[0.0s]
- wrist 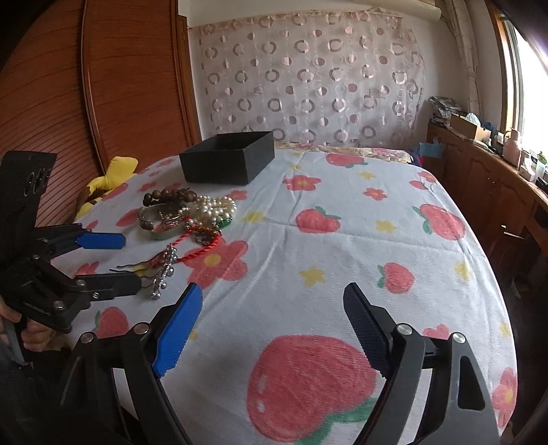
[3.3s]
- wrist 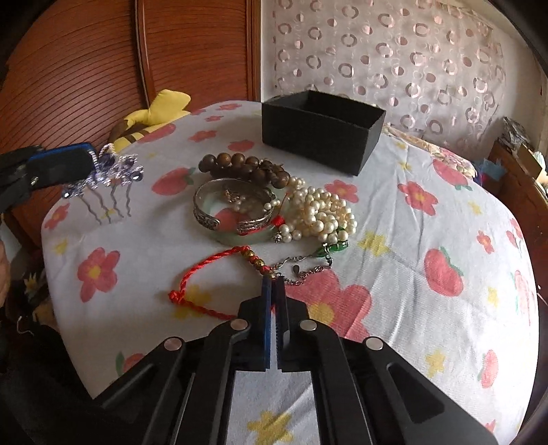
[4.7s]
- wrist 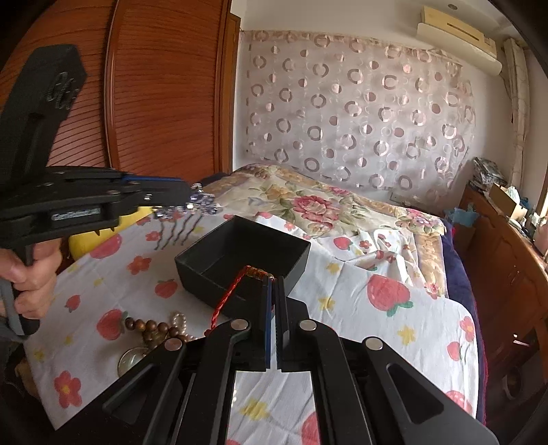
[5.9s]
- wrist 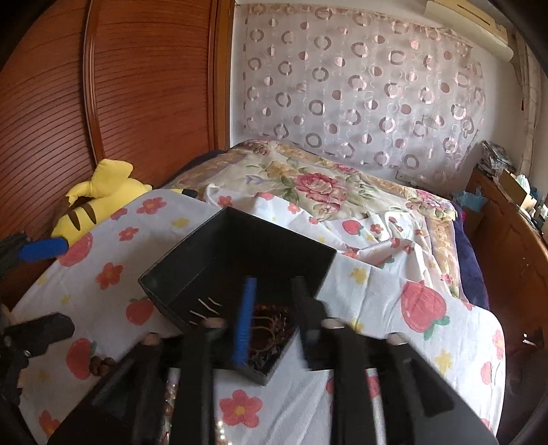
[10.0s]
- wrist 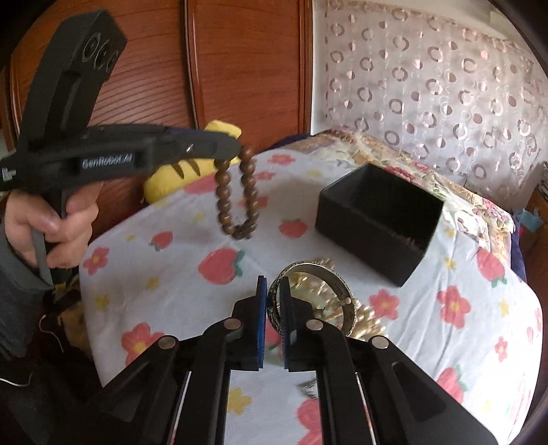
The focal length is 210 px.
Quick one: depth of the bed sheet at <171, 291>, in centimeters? 19.9 cm
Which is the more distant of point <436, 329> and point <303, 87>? point <303, 87>
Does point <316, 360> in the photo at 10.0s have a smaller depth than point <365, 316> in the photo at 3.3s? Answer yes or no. yes
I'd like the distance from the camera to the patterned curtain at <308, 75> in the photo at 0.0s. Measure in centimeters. 158.5 cm
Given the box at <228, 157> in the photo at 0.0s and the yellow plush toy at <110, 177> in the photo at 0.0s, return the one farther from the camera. the yellow plush toy
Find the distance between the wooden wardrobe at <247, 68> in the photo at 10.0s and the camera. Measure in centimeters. 74.9 cm
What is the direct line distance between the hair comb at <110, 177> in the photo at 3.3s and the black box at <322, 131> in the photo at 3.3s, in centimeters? 19.1 cm
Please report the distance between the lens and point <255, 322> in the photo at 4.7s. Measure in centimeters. 8.3 cm
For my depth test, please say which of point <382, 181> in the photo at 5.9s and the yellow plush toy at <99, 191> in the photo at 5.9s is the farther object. point <382, 181> in the photo at 5.9s
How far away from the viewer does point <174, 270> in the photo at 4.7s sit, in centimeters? 29.4 cm
